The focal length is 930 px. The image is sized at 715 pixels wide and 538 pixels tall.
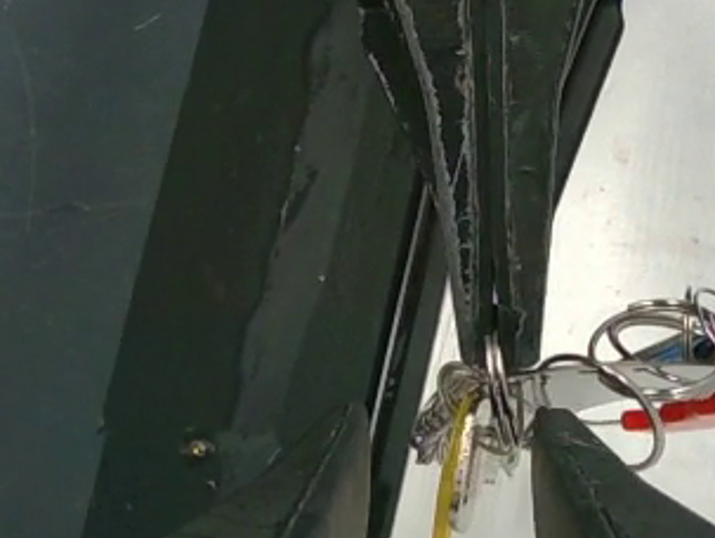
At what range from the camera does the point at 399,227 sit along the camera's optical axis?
444 millimetres

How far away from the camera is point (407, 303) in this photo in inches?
17.23

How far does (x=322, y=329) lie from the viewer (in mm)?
446

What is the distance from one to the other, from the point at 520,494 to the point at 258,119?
0.226m

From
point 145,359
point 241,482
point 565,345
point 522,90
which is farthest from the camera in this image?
point 145,359

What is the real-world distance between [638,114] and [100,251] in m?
0.278

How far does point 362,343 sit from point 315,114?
0.387 feet

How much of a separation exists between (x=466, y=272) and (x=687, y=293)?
0.938 ft

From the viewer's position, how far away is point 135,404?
1.543ft

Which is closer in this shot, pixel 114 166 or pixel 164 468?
pixel 164 468

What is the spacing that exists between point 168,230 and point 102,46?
0.114 meters

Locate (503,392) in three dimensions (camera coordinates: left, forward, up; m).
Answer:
(-0.024, 0.147, -0.020)

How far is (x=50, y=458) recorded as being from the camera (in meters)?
0.480

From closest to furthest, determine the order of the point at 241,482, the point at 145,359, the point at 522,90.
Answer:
the point at 522,90, the point at 241,482, the point at 145,359

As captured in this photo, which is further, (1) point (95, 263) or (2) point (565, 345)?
(1) point (95, 263)

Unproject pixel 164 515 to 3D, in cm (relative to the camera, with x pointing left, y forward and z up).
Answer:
(9.2, 45.3, -11.8)

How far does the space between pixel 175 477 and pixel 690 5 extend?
12.97 inches

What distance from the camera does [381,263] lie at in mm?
444

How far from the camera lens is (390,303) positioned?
43.9 cm

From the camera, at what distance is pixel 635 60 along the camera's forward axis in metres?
0.424

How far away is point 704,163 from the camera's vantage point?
403mm

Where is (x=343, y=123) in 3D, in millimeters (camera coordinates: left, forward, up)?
(6, 465, 71)

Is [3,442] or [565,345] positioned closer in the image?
[565,345]
